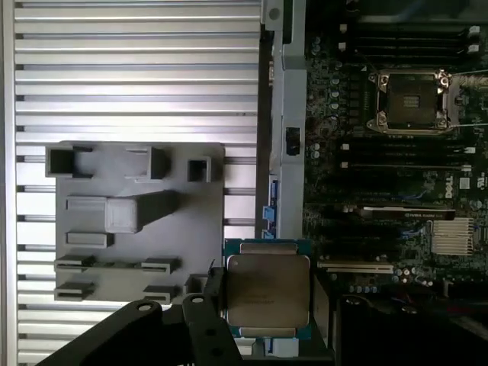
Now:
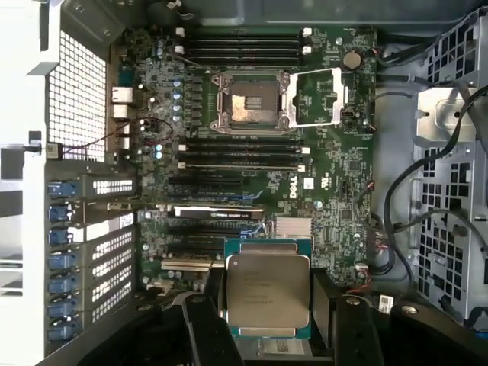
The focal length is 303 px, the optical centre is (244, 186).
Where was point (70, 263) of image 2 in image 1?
hidden
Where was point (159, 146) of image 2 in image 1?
[317, 145]
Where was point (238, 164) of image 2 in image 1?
[395, 163]
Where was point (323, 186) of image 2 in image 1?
[479, 186]
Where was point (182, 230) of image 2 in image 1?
[334, 231]
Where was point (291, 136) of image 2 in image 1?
[448, 135]
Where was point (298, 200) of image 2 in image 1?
[454, 200]
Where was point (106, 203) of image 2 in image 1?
hidden
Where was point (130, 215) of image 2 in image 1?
hidden
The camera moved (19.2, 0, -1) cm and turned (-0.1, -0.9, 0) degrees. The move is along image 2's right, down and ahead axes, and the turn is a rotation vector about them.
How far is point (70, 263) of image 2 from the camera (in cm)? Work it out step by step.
In image 1: hidden, so can't triangulate
Estimated depth ~ 25.8 cm
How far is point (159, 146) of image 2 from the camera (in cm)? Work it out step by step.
In image 1: (317, 145)
Lens distortion: small
Corrected for the turn = (317, 145) rotated by (0.1, 0.9, 0) degrees = (322, 144)
Shift in x = 322 - 159 = 163 px
Pixels from centre = 322 - 244 = 78 px
Depth = (focal length * move right - pixels from centre * move ahead) / shift = (303 * 19.2 - 78 * (-1)) / 163 = (5817.6 - (-78)) / 163 = 5895.6 / 163 = 36.2 cm
